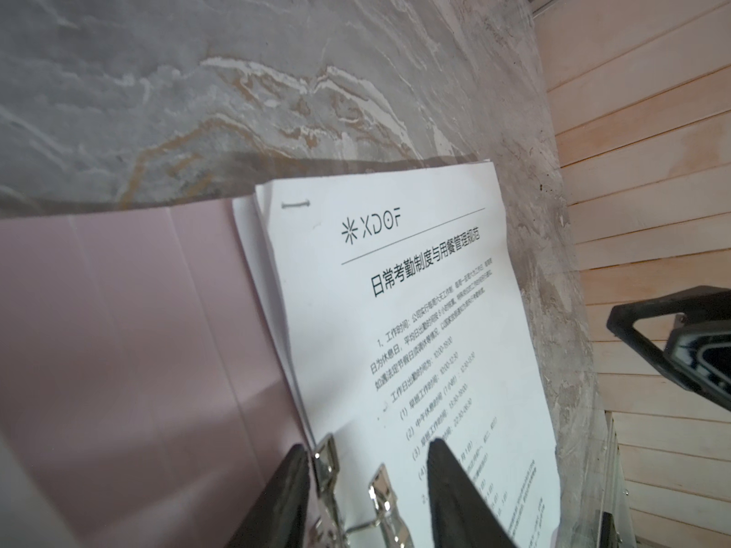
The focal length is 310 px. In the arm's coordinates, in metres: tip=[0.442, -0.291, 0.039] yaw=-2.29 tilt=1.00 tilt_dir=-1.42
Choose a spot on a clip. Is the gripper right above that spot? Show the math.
Clip: pixel (381, 484)
Spot straight below the gripper: (328, 449)
Offset right in the picture ≈ 0.027 m
Offset up in the picture ≈ -0.017 m
Picture right, in the arm's axes = (cos(yaw), sin(yaw)) = (cos(-2.29), sin(-2.29)) = (-0.659, -0.752)
Picture up, in the arm's axes = (-sin(yaw), cos(yaw)) = (0.752, -0.659)
Move = offset right · picture right + offset up · picture up = 0.027 · (-0.659, -0.752) + (-0.017) · (0.752, -0.659) = (-0.031, -0.009) m
Goal = tip + move = (0.442, -0.291) + (-0.031, -0.009) = (0.411, -0.300) m
Distance to move = √((-0.031)² + (-0.009)²) = 0.032 m
Lined up (within 0.02 m)? 0.032 ≥ 0.02, so no
